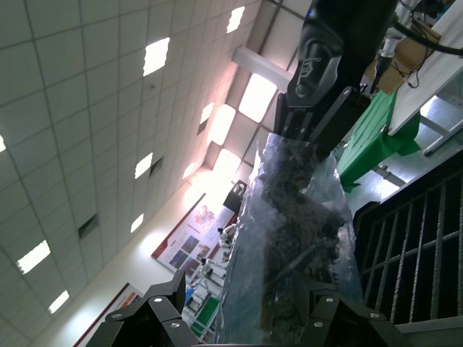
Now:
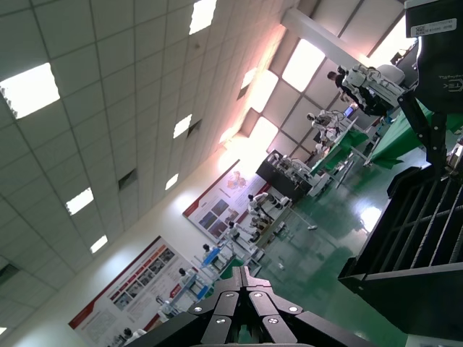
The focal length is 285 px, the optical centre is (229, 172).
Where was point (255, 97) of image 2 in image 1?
[215, 131]
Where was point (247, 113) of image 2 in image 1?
[209, 146]
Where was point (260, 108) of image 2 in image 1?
[220, 141]
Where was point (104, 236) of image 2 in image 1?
[65, 292]
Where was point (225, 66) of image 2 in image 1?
[182, 104]
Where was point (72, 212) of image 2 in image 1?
[25, 271]
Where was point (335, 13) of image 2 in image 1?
[281, 49]
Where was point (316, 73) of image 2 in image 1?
[270, 104]
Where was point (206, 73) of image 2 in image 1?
[164, 111]
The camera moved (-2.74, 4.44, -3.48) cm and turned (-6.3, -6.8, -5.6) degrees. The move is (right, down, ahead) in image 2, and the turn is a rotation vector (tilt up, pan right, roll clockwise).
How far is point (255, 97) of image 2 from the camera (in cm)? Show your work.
Match in image 1: (215, 131)
Lens distortion: small
Without the rotation = (215, 131) rotated by (6.3, 6.8, 5.6) degrees = (255, 99)
Shift in y = 99 − 97 = 2 px, too small to triangulate
Depth by eye ≈ 934.8 cm
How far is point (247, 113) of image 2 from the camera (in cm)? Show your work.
Match in image 1: (209, 146)
Lens distortion: small
Without the rotation = (209, 146) rotated by (6.3, 6.8, 5.6) degrees = (247, 114)
Shift in y = 114 − 113 = 1 px, too small to triangulate
Depth by eye ≈ 981.3 cm
